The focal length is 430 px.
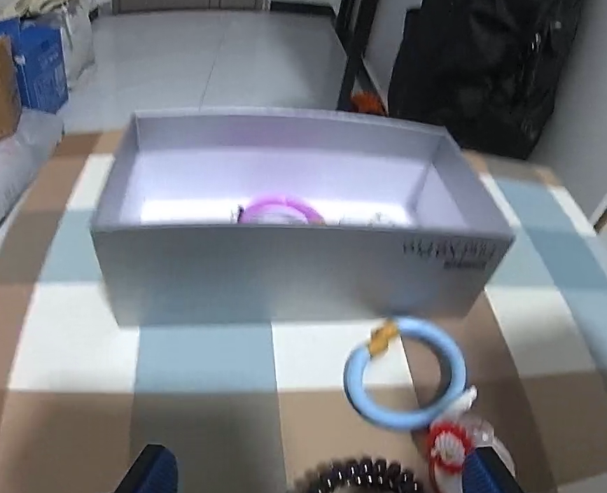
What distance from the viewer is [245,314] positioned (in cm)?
19.4

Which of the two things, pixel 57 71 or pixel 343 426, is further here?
pixel 57 71

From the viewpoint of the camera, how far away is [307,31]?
6.391 ft

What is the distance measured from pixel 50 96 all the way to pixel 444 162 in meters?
1.25

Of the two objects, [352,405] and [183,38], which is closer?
[352,405]

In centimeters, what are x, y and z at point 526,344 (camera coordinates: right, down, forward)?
(12.4, 5.0, 21.3)

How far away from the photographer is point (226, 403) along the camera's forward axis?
16.8 centimetres

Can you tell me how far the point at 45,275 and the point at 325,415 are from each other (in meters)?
0.16

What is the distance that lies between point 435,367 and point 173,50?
69.14 inches

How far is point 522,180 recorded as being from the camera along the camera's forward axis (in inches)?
13.66

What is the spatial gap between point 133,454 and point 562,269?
288mm

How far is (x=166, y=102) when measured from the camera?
1.24 meters

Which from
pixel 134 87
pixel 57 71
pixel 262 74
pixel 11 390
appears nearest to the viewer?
pixel 11 390

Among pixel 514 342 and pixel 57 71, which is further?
pixel 57 71

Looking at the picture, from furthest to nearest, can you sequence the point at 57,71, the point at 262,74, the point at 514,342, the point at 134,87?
the point at 262,74 > the point at 134,87 > the point at 57,71 > the point at 514,342

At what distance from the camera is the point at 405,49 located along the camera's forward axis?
2.012 ft

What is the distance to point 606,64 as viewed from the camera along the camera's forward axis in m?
0.39

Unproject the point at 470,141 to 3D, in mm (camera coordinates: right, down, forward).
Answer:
(209, -142, 516)

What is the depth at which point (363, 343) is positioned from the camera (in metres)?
0.19

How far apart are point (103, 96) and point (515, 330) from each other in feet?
4.59

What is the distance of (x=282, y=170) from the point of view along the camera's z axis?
25.3 cm

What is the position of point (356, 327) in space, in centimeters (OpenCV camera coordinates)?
(2.6, 3.9, 20.7)

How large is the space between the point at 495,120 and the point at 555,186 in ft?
0.52
